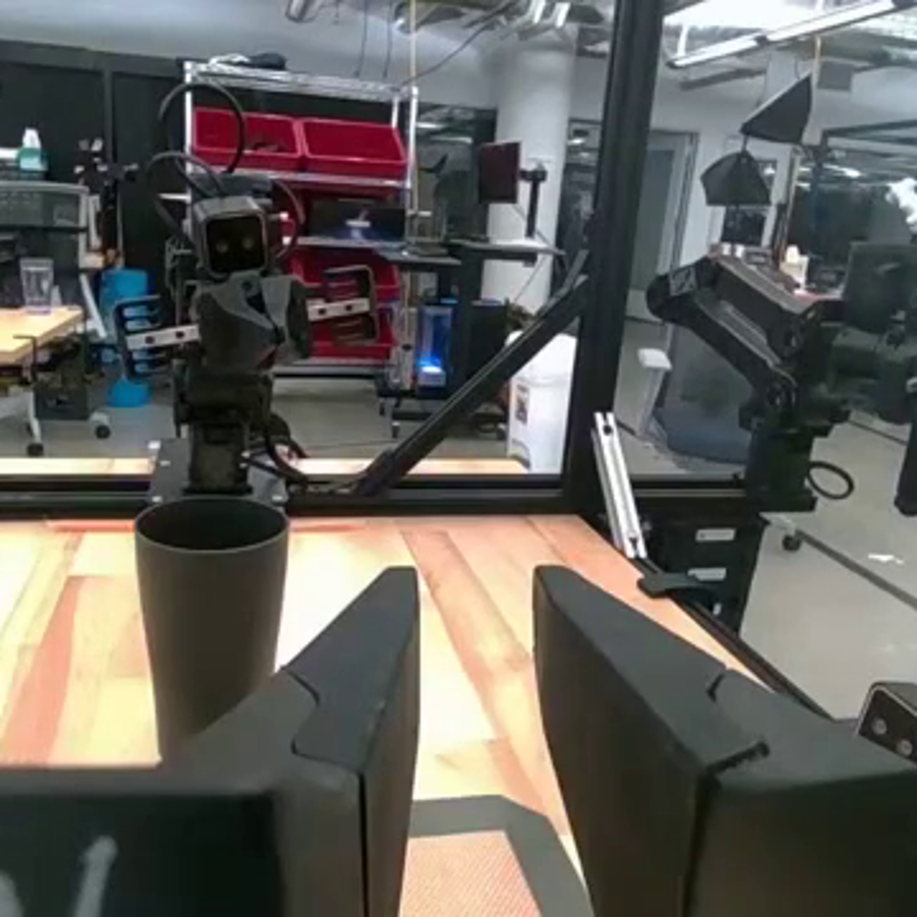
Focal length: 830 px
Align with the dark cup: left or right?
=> left
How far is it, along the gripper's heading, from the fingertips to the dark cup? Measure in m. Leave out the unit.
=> 0.230
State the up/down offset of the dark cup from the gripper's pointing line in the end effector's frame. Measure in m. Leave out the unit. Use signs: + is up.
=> -0.141
